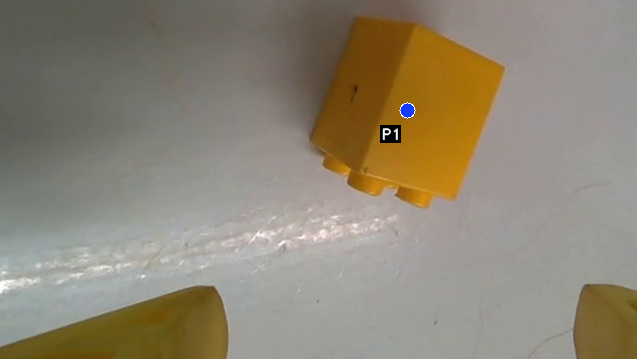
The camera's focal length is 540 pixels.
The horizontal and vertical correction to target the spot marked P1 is 2 millimeters right and 17 millimeters up.
